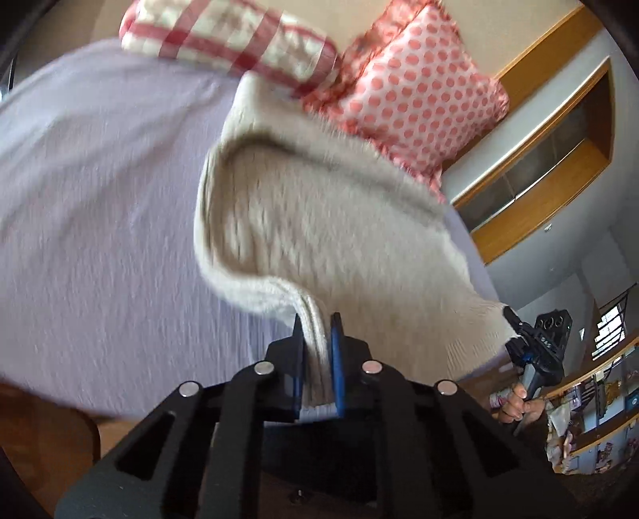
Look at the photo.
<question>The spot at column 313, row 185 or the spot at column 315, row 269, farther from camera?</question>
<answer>The spot at column 313, row 185</answer>
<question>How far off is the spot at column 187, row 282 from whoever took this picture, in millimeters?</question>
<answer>About 132 mm</answer>
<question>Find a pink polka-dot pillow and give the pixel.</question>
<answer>column 411, row 88</answer>
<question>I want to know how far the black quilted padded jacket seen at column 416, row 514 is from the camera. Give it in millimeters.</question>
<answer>Not in this picture</answer>
